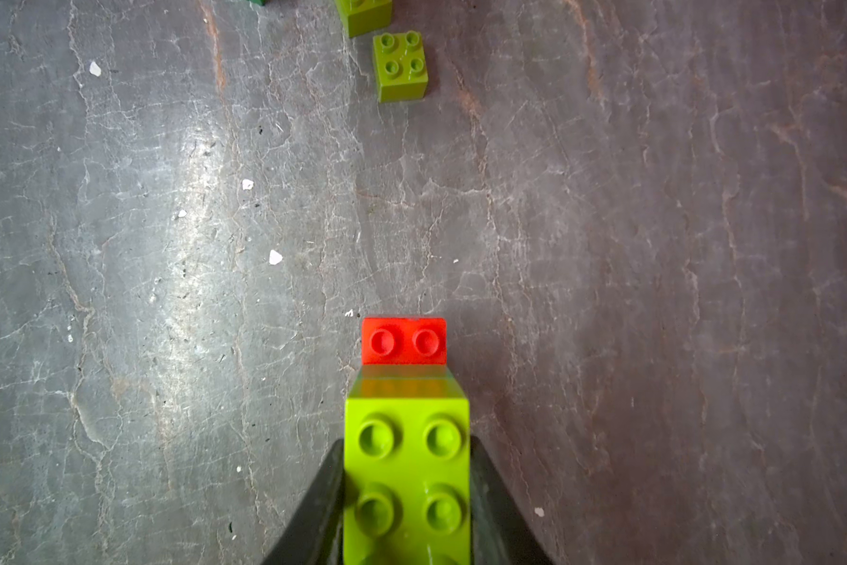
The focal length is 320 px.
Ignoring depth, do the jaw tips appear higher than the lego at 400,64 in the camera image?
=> no
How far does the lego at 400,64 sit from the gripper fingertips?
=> 21 cm
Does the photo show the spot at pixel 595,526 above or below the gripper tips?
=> below
